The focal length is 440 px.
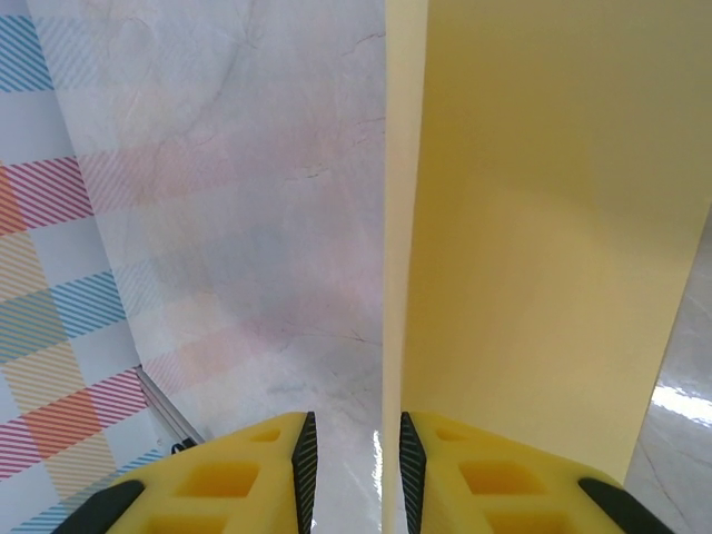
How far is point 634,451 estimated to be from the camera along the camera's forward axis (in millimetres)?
125

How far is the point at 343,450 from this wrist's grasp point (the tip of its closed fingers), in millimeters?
184

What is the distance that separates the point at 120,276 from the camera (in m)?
0.590

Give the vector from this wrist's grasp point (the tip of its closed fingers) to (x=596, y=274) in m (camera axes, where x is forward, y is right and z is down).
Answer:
(0.025, 0.065, -0.034)

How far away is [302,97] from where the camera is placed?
0.613 feet

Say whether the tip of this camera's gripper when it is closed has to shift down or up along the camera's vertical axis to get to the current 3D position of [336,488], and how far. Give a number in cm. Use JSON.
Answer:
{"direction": "down", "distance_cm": 11.0}

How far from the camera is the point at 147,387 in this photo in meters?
0.691

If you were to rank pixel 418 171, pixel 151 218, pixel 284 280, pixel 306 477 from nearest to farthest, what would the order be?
pixel 306 477 < pixel 418 171 < pixel 284 280 < pixel 151 218

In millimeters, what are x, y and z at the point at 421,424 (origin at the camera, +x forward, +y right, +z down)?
(80, 13, 29)

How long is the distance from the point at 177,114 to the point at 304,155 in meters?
0.139

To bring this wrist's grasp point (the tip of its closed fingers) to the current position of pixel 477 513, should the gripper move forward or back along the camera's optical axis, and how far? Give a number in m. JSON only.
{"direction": "back", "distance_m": 0.038}

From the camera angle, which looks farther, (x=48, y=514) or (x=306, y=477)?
(x=48, y=514)

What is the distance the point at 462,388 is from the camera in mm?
169

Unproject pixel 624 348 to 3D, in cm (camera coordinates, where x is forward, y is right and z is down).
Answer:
(11.9, 7.5, 2.2)

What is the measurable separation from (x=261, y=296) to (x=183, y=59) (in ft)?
0.491

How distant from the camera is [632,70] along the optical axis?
98 millimetres

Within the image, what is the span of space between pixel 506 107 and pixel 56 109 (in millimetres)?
671

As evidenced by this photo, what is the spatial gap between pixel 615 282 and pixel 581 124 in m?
0.042

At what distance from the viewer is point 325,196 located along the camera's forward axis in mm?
197

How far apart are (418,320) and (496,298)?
0.039m

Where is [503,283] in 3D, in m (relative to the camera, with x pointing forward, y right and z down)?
(0.140, 0.049, 0.005)

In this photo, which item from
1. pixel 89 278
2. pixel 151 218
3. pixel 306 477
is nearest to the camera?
pixel 306 477

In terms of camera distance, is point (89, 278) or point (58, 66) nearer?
point (58, 66)

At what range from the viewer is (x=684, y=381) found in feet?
0.360

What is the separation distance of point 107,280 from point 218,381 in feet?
1.259

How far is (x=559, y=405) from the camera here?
0.457 ft
